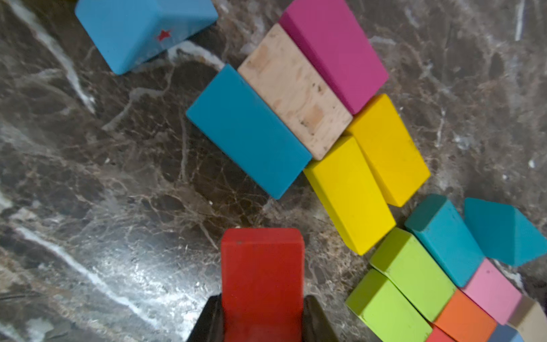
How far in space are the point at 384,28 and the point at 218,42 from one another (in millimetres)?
100

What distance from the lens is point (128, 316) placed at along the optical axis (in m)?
0.112

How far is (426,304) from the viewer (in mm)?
157

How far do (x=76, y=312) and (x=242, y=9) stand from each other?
166 mm

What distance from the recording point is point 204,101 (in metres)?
0.101

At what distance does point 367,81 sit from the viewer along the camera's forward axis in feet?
0.412

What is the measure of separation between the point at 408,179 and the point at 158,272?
15.3 centimetres

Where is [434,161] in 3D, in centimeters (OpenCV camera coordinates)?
(11.3, -0.6, 16.6)

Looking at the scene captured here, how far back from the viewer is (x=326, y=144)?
12.2 cm

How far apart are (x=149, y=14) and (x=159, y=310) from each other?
13.1cm

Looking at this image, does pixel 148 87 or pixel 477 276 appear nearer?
pixel 148 87

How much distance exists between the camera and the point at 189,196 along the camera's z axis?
117 millimetres

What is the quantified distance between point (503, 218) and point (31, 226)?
270 millimetres

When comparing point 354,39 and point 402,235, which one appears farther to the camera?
point 402,235

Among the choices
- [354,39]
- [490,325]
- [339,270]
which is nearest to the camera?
[354,39]

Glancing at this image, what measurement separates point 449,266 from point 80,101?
0.770 ft

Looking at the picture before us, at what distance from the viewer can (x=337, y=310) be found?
0.153 metres

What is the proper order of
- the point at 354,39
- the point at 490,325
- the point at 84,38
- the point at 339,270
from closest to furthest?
the point at 84,38 → the point at 354,39 → the point at 339,270 → the point at 490,325

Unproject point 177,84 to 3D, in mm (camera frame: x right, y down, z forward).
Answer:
(-48, -40, 110)

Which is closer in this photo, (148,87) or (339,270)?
(148,87)

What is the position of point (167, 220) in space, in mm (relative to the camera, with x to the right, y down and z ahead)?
(-56, 24, 114)

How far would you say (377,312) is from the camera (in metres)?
0.144

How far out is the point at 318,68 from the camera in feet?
0.392
